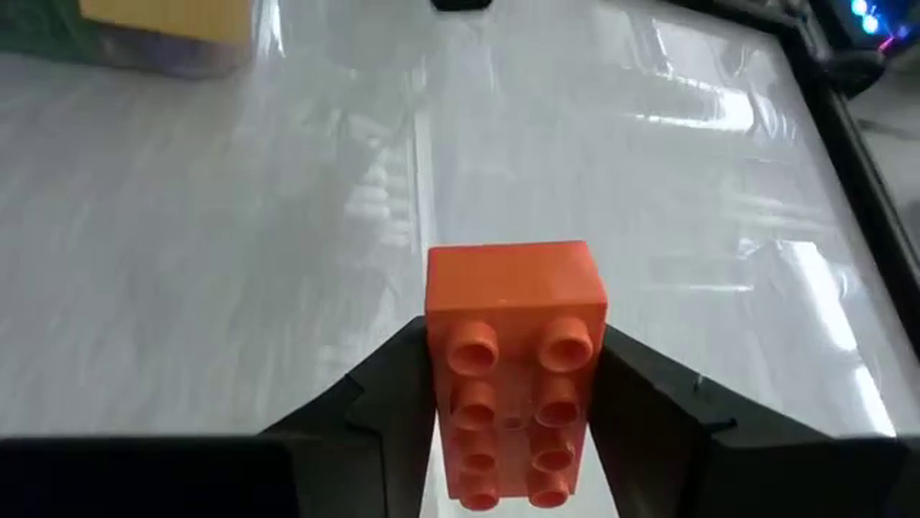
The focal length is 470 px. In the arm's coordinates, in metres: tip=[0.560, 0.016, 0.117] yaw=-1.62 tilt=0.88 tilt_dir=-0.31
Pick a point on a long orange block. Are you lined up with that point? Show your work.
Long orange block: pixel (513, 346)
Where the gripper would land if lowered straight down: (505, 338)
Gap right in the image ≈ -0.007 m
Gap up in the image ≈ -0.008 m
Image right, in the arm's axes = (cos(yaw), sin(yaw)) = (cos(-1.62), sin(-1.62)) = (-0.049, -0.999)
Image up, in the arm's axes = (-sin(yaw), cos(yaw)) = (0.999, -0.049)
Move = gap right × image right + gap up × image up = -0.007 × (-0.049, -0.999) + (-0.008) × (0.999, -0.049) = (-0.008, 0.007) m
New position = tip + move = (0.560, 0.016) + (-0.008, 0.007) = (0.552, 0.023) m
Length of the move = √((-0.008)² + 0.007²) = 0.011 m
Lined up (within 0.02 m)? 0.011 < 0.02, so yes
